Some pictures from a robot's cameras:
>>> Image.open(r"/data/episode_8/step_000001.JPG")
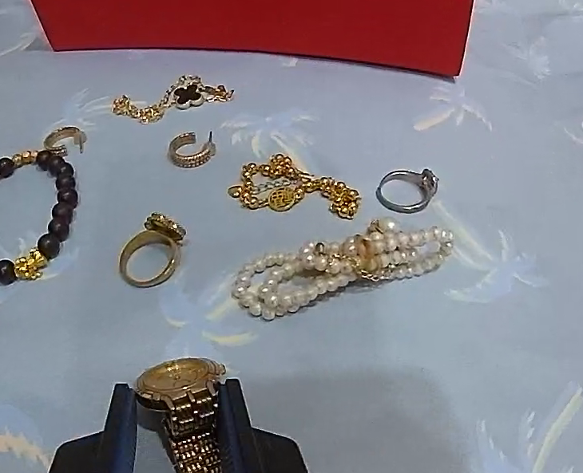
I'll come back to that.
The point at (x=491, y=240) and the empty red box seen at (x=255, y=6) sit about 156 mm from each other.
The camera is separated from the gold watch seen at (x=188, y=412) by 111 mm.
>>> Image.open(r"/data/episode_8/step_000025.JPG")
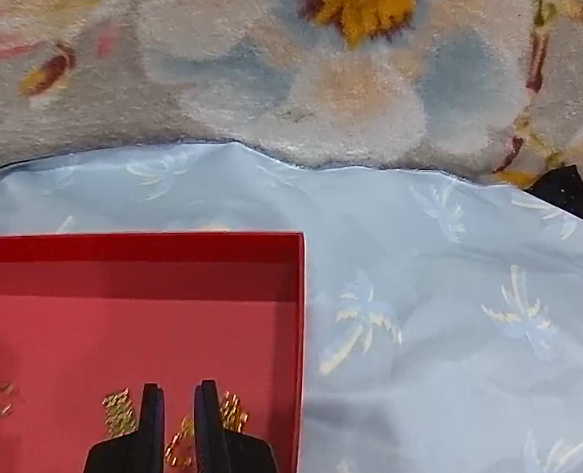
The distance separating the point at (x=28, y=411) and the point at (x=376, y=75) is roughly 256 mm.
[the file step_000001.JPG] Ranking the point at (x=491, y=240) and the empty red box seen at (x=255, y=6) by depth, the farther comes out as the empty red box seen at (x=255, y=6).
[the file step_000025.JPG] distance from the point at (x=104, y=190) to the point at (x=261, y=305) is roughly 142 mm
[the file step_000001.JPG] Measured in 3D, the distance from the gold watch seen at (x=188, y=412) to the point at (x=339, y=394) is 43 mm.
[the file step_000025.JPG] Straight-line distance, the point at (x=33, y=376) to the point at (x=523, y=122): 315 mm.
